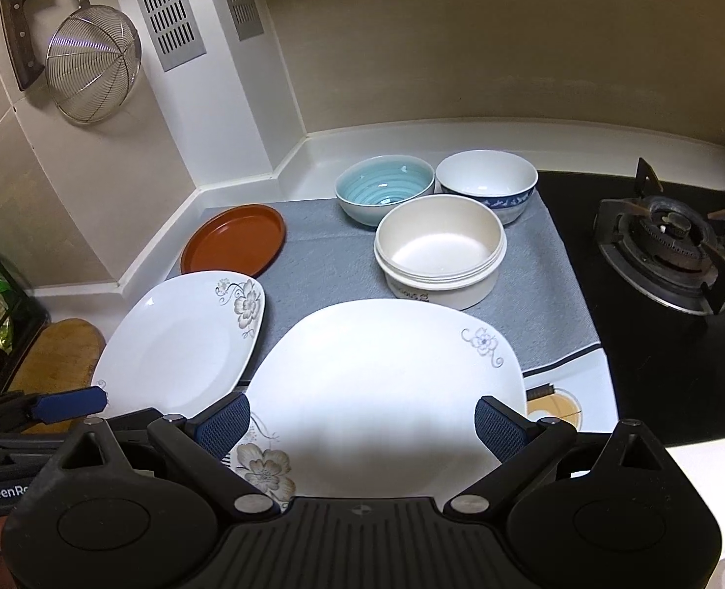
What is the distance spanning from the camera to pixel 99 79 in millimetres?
295

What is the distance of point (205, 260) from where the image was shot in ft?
1.530

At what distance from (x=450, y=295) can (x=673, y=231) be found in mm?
283

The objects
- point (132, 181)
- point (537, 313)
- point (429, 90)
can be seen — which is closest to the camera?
point (537, 313)

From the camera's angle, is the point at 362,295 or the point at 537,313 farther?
the point at 362,295

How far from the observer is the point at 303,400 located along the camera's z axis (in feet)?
0.954

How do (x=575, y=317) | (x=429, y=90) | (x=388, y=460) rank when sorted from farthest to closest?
1. (x=429, y=90)
2. (x=575, y=317)
3. (x=388, y=460)

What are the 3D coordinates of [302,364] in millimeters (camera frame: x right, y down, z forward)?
(-51, 59, 306)

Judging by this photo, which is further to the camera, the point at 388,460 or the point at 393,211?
the point at 393,211

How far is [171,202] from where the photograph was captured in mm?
504

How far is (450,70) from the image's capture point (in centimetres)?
49.3

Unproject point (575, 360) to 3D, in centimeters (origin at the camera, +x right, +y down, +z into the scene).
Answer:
(16.4, 4.9, 24.8)

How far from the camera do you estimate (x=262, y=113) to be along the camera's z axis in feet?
1.577

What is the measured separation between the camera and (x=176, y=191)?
1.679 ft

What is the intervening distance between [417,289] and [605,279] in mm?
204

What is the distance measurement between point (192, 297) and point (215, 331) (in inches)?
2.56

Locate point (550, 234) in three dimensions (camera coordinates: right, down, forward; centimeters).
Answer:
(20.0, -6.6, 35.6)

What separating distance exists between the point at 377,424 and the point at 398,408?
0.066 feet

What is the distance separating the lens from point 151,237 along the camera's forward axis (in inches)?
18.45

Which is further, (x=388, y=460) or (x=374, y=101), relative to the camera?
(x=374, y=101)

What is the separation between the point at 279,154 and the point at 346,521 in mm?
559

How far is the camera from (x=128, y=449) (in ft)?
0.242

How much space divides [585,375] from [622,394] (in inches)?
1.82
